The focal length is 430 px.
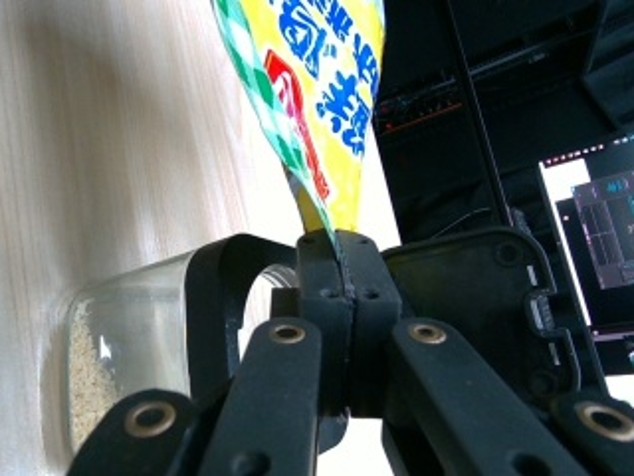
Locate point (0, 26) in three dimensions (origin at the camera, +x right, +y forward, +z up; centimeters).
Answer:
(-12.9, 16.7, 8.6)

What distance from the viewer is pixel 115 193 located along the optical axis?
0.651 feet

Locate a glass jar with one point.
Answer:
[121, 336]

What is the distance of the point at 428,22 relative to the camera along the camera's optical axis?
5.301ft

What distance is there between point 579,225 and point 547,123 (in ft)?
1.578

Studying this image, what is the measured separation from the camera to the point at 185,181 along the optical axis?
244mm

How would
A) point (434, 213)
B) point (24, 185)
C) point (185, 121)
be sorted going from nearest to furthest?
point (24, 185) → point (185, 121) → point (434, 213)

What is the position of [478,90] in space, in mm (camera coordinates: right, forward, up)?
(822, 2235, 754)

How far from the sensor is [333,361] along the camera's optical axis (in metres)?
0.082

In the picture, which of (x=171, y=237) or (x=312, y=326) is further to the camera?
(x=171, y=237)

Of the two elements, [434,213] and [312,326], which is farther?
[434,213]

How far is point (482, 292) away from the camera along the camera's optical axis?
0.173 meters

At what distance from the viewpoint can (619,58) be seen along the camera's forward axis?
7.208 ft

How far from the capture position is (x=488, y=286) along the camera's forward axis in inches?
6.81

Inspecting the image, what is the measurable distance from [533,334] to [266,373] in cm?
13.6

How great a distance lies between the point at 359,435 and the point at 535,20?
1.708m

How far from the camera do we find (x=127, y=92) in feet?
0.724

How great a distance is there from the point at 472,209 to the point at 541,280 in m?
1.990
